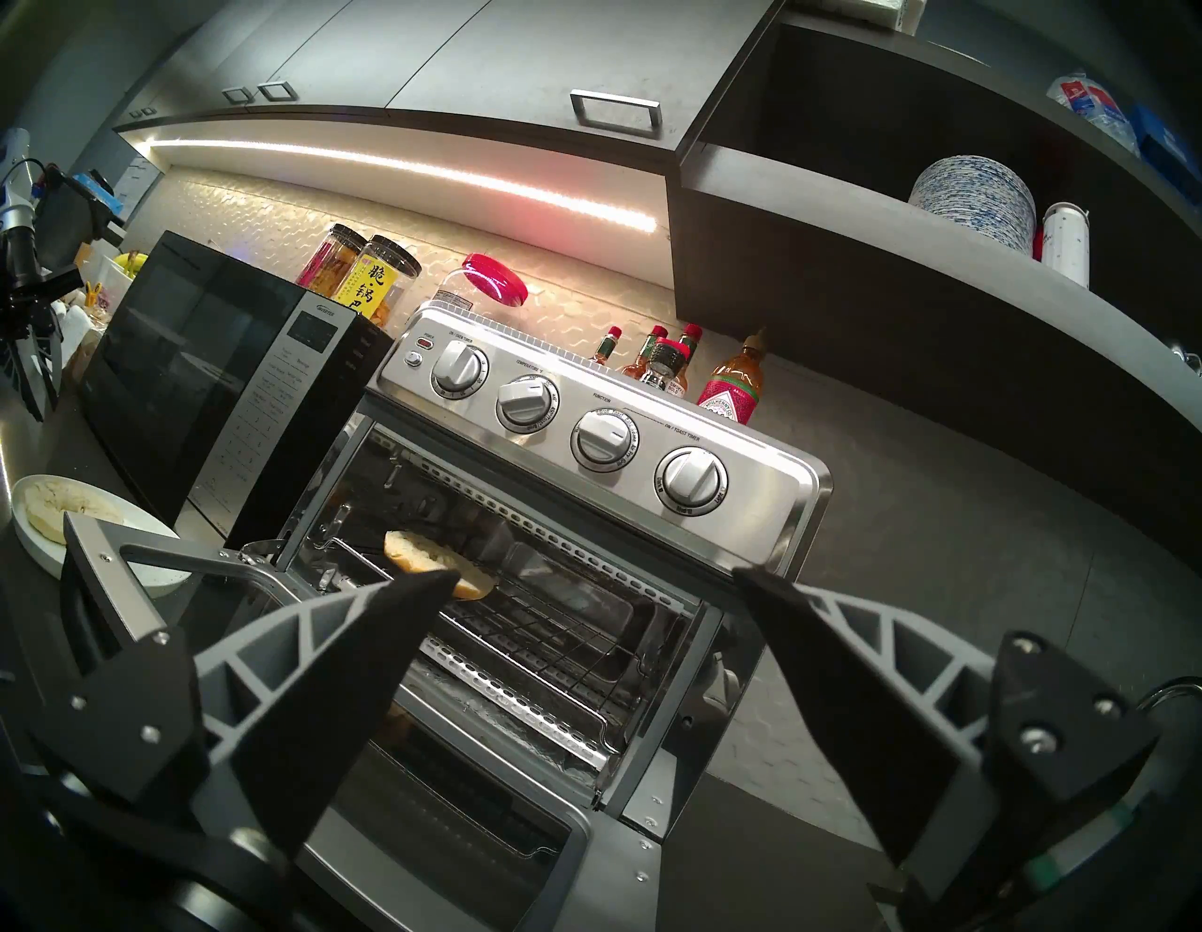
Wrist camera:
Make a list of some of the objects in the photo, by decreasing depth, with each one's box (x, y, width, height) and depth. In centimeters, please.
1. red plastic lid: [462, 253, 66, 54]; 72.9 cm
2. jar with yellow label: [333, 235, 89, 92]; 69.1 cm
3. sauce bottle: [698, 329, 67, 95]; 53.4 cm
4. blue and white container: [909, 155, 127, 101]; 45.7 cm
5. black microwave: [80, 231, 312, 316]; 43.6 cm
6. bread slice: [384, 531, 112, 69]; 39.6 cm
7. silver toaster oven: [70, 301, 760, 631]; 29.4 cm

